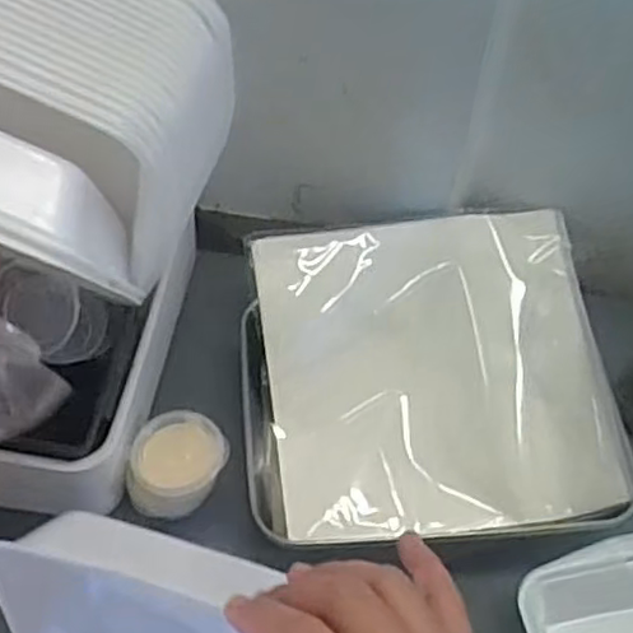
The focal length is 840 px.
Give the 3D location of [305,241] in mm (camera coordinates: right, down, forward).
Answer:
(-8, -56, 629)

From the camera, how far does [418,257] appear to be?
0.627 metres

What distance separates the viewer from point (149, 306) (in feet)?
1.800

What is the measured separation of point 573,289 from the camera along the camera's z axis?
626 millimetres

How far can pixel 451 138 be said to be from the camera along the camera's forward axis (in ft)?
1.918

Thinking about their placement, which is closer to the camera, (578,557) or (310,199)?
(578,557)

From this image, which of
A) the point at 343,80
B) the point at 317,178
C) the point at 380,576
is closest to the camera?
the point at 380,576

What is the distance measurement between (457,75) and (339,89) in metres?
0.083

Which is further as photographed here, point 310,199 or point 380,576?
point 310,199

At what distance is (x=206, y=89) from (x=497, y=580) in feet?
1.098

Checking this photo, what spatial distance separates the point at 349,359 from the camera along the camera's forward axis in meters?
0.604

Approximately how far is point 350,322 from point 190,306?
140mm

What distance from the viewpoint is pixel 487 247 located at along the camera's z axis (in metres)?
0.631

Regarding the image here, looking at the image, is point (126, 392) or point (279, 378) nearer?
point (126, 392)

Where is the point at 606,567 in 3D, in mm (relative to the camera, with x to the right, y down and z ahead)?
(184, 159, 532)

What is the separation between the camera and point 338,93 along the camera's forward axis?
0.584 meters

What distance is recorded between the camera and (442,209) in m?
0.652

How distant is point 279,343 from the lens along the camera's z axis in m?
0.611

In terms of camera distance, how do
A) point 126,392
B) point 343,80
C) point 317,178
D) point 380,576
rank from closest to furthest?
1. point 380,576
2. point 126,392
3. point 343,80
4. point 317,178

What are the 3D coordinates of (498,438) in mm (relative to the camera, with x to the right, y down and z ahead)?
(126, 85, 582)

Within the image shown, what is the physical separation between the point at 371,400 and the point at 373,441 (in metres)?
0.029

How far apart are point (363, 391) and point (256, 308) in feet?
0.324

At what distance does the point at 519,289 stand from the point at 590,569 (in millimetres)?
201
